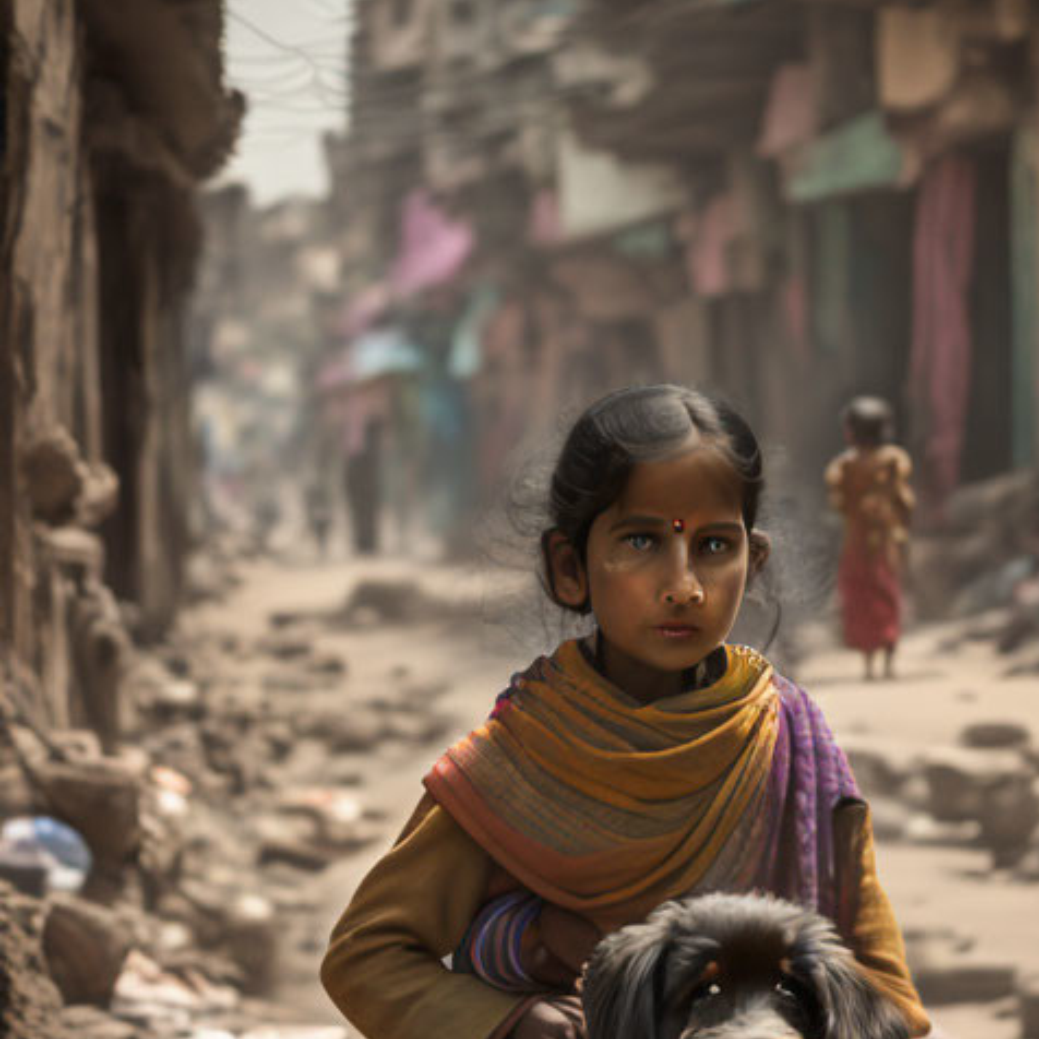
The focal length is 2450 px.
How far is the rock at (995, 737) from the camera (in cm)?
1171.9
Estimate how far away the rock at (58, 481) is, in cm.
902.3
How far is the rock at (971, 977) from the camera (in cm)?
798.0
